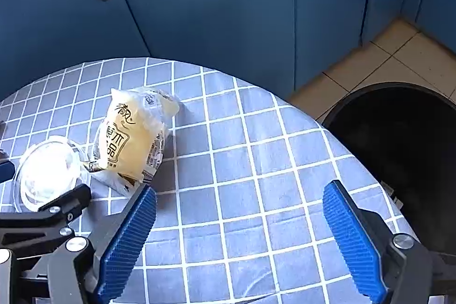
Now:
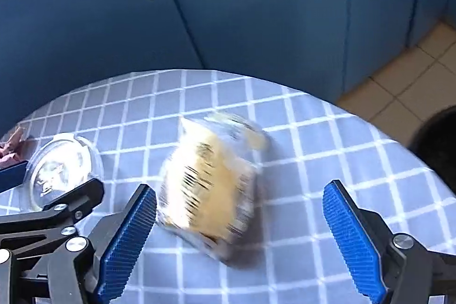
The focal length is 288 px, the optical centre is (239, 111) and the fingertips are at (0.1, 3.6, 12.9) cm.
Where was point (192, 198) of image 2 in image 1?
[111, 143]
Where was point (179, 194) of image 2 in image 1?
[104, 144]
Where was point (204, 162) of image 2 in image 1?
[123, 118]
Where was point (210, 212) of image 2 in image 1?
[127, 158]
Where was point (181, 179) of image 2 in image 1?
[105, 131]
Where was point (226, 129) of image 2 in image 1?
[144, 96]
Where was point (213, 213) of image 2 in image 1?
[129, 159]
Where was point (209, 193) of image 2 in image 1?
[126, 142]
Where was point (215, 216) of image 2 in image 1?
[131, 162]
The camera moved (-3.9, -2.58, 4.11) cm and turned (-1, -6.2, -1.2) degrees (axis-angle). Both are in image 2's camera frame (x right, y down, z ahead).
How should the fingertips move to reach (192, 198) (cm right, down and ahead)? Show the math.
Match in image 1: (111, 143)
Lens distortion: noticeable, but triangulation still works here
Corrected for the turn = (111, 143) rotated by (1, 6.2, 1.2) degrees = (146, 134)
Shift in y = 134 − 198 = -64 px
Pixels from centre = 134 − 111 = 23 px
Depth = (focal length × move down − pixels from centre × move ahead) ÷ shift = (288 × (-2.58) − 23 × 4.11) ÷ (-64) = (-743.04 − 94.53) ÷ (-64) = -837.57 ÷ (-64) = 13.1 cm
Right of the camera ≈ -2.2 cm
Down from the camera ≈ 4.2 cm
Offset = (right, down, depth) − fingertips = (-2.2, 4.2, 13.1) − (0.1, 3.6, 12.9) = (-2.3, 0.6, 0.2) cm
Between the fingers? maybe
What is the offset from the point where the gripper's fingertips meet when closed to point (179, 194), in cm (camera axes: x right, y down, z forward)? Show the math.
Match in image 1: (104, 144)
Lens distortion: noticeable, but triangulation still works here
Corrected for the turn = (104, 144) rotated by (1, 6.2, 1.2) degrees = (140, 135)
Shift in y = 135 − 194 = -59 px
Pixels from centre = 135 − 111 = 24 px
Depth = (focal length × move down − pixels from centre × move ahead) ÷ shift = (288 × (-2.58) − 24 × 4.11) ÷ (-59) = (-743.04 − 98.64) ÷ (-59) = -841.68 ÷ (-59) = 14.3 cm
Right of the camera ≈ -3.1 cm
Down from the camera ≈ 4.3 cm
Offset = (right, down, depth) − fingertips = (-3.1, 4.3, 14.3) − (0.1, 3.6, 12.9) = (-3.2, 0.7, 1.4) cm
Between the fingers? maybe
